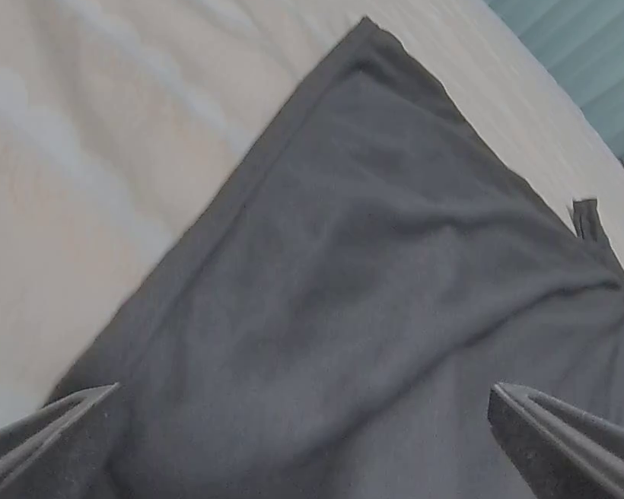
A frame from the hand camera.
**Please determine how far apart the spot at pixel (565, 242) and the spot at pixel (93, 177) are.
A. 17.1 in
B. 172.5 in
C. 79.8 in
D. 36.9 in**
A. 17.1 in

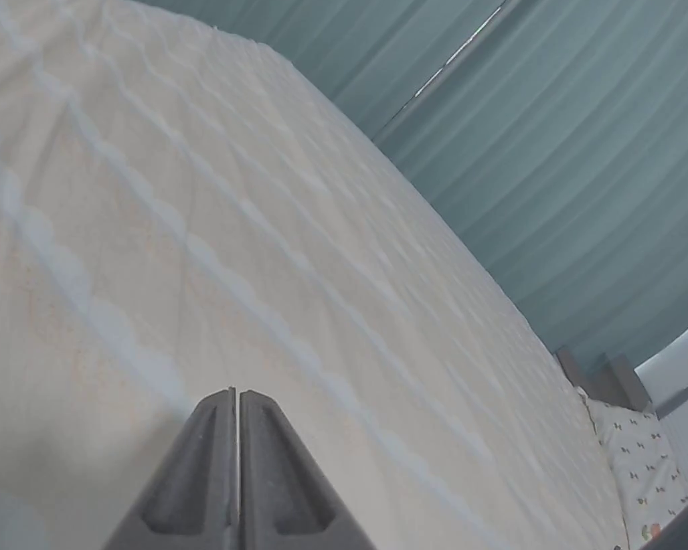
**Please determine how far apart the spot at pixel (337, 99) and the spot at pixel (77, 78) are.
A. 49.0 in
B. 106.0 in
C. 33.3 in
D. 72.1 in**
A. 49.0 in

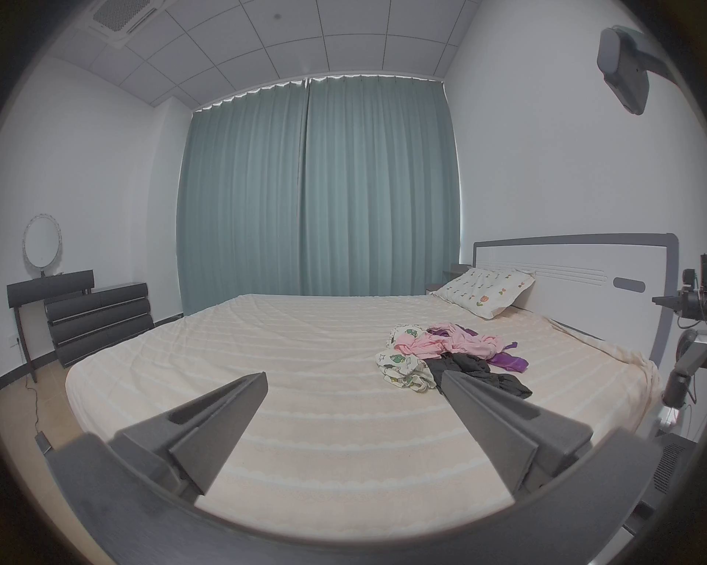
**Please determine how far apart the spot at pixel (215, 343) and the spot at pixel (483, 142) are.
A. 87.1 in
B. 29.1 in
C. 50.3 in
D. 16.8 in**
A. 87.1 in

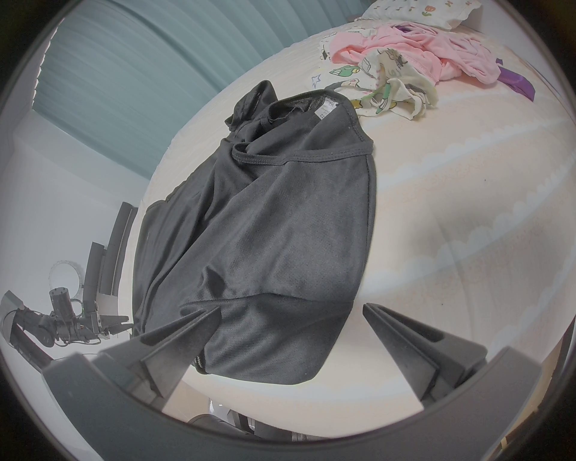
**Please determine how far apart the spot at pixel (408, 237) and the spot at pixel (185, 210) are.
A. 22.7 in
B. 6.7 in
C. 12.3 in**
C. 12.3 in

